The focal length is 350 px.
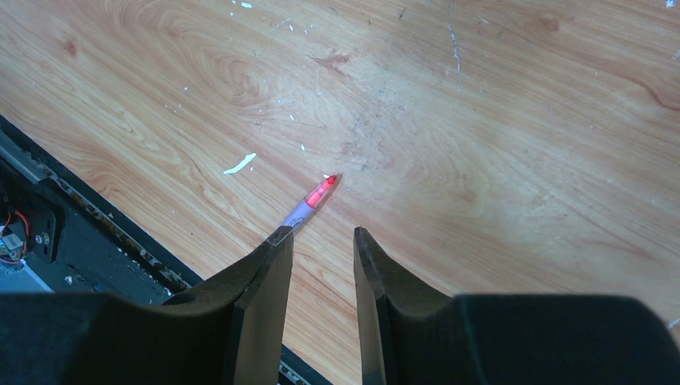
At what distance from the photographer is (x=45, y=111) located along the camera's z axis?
0.34 meters

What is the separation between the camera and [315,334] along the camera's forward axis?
0.25m

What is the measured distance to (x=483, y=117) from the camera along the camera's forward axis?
17.8 centimetres

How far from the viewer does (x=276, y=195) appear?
0.796ft

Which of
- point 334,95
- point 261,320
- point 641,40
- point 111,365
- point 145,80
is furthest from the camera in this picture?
point 145,80

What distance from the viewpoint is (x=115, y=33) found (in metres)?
0.28

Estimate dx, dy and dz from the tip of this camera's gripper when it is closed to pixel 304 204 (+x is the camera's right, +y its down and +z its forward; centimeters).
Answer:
(-1.5, -1.0, 7.4)

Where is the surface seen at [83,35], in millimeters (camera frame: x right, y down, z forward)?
(-220, -134, 297)

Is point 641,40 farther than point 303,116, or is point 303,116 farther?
point 303,116

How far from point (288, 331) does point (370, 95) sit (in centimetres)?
18.2

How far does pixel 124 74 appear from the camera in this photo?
284mm

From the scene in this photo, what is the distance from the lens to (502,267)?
0.617ft

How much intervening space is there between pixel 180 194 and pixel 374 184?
6.62 inches

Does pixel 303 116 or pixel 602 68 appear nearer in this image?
pixel 602 68

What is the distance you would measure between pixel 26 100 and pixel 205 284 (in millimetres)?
409

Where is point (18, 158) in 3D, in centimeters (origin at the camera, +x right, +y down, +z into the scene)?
(-35.7, -3.6, 38.4)

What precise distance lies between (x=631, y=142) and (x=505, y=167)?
0.05 m

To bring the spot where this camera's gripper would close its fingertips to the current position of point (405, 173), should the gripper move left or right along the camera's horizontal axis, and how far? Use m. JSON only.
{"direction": "right", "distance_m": 0.046}

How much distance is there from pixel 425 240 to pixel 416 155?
0.165 ft

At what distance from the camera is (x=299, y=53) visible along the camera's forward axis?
0.21 meters

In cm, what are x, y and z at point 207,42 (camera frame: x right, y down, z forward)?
(-9.2, -10.5, 24.3)

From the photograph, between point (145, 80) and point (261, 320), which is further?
point (145, 80)

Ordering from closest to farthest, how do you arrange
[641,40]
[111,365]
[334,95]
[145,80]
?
1. [111,365]
2. [641,40]
3. [334,95]
4. [145,80]

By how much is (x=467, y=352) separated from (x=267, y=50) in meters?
0.23

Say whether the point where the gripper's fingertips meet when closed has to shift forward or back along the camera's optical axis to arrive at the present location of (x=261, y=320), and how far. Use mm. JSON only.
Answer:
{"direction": "back", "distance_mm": 66}

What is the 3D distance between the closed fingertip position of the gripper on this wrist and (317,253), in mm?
91

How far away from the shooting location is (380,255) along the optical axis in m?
0.11
